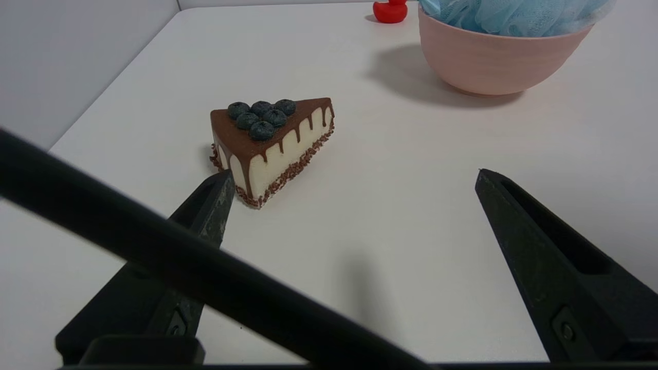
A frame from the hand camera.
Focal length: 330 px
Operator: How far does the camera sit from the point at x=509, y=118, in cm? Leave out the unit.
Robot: 30.1
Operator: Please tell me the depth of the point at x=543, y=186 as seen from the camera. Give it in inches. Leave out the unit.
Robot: 9.4
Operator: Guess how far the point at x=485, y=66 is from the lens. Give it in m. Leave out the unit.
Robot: 0.277
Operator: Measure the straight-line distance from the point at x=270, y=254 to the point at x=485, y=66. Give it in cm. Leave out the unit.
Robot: 23.2
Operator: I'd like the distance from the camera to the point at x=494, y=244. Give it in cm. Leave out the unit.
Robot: 20.6
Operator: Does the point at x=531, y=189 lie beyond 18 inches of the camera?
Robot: No
